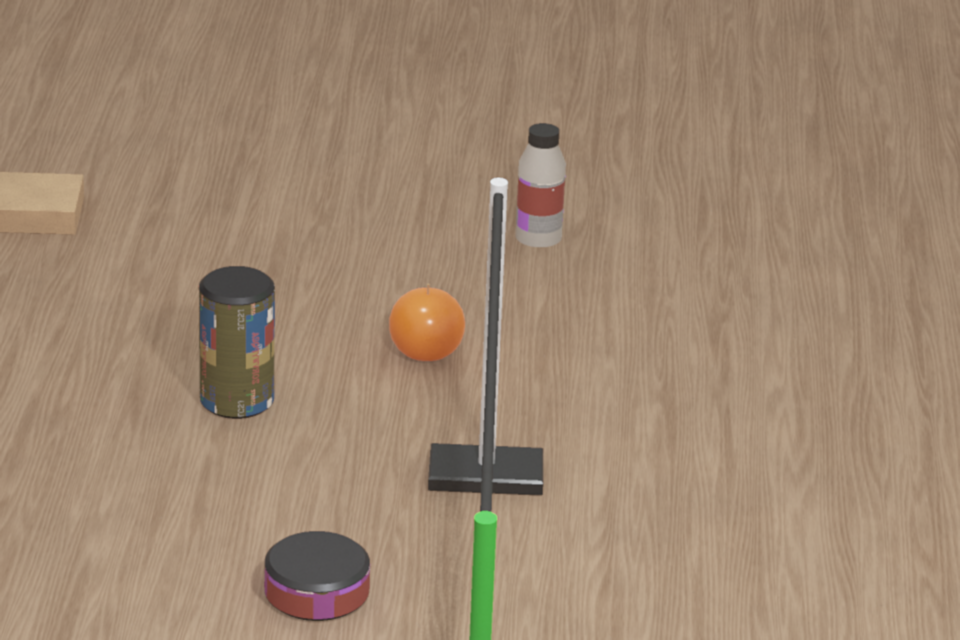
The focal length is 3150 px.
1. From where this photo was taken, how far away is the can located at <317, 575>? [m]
2.5
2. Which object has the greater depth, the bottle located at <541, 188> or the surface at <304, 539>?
bottle located at <541, 188>
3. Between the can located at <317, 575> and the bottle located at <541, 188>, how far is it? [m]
0.7
